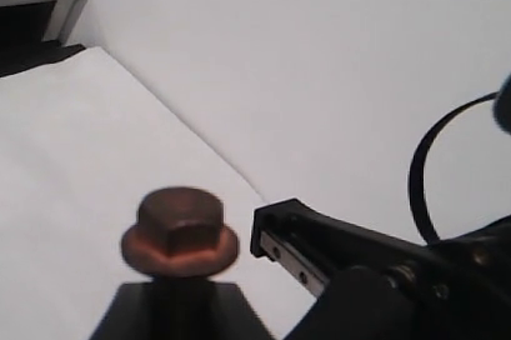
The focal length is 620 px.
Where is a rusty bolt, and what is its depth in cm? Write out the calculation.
Location: (179, 238)
Edge pixels: (179, 188), (179, 276)
Size in the image = 276 - 188 = 88 px
Physical size ≈ 1.4 cm
Distance = focal length × physical size / size in the image = 620 × 1.4 / 88 = 9.9 cm
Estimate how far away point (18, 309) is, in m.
0.51
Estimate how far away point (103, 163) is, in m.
0.70
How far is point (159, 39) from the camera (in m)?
0.82
